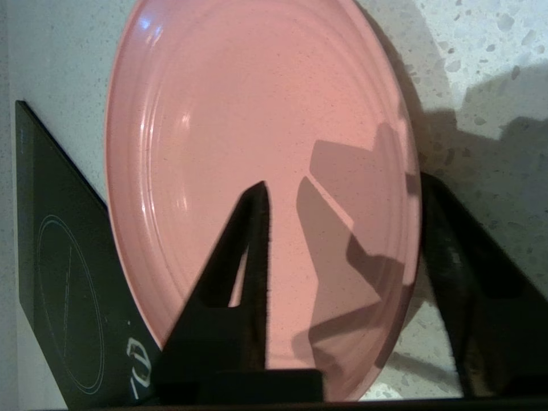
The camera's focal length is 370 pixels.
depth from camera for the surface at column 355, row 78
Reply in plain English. Roughly 13.3 centimeters from the viewpoint.
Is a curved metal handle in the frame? No
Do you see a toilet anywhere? No
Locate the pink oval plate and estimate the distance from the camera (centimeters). column 241, row 142, 18.9 centimeters
